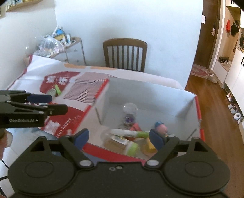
**Question:** which one closer to camera, the green-capped bottle near <122, 144> or the point at <171, 181>?
**Answer:** point at <171, 181>

**Question:** Measure the straight-line distance from the white-and-green tube near <129, 132> to the green-capped bottle near <122, 144>. (in centimetres) Round it. Leave out the unit.
**Answer:** 4

**Question:** Say how far the point at <126, 48> is from the point at <141, 78>. (in centimetres) Round it. Leave out the unit.
**Answer:** 76

**Question:** Let me know the depth of the white-and-green tube near <129, 132>. (in centimetres) Round it. Leave out the unit.
**Answer:** 29

**Question:** Estimate the distance that separates the point at <155, 63> and the point at <199, 60>. (in centimetres) Round it. Leave out the unit.
**Answer:** 198

**Question:** From this vantage point, how far off is the point at <126, 48>? (in centimetres) Round it. Leave out the unit.
**Answer:** 111

